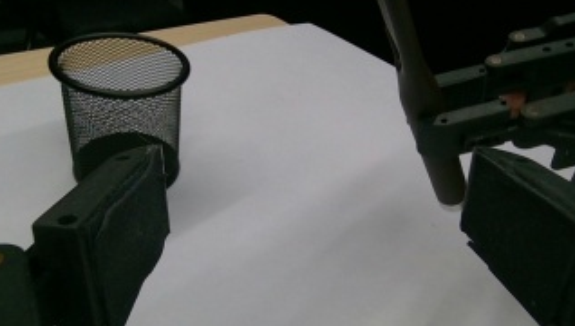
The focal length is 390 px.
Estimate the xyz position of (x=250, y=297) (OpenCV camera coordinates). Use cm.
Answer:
(-2.5, 9.0, 26.2)

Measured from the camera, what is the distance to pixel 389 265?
0.309 m

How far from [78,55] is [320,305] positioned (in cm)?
24.5

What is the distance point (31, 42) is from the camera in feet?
3.612

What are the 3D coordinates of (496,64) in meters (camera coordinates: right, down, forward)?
(0.104, -0.049, 0.194)

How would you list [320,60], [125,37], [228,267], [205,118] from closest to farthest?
[228,267], [125,37], [205,118], [320,60]

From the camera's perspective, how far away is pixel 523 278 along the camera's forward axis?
0.264 feet

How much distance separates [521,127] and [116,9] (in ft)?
3.734

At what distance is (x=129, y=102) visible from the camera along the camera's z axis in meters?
0.248

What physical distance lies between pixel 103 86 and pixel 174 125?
0.063 meters

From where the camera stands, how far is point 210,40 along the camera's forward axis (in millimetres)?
548

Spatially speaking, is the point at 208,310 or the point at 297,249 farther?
the point at 297,249

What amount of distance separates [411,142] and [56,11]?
88.7 centimetres

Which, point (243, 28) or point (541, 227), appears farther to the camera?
point (243, 28)

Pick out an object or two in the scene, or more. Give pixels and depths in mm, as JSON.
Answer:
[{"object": "cup", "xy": [122, 102], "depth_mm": 246}]

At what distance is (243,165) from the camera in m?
0.363

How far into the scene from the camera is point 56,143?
13.18 inches

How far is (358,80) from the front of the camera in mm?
553
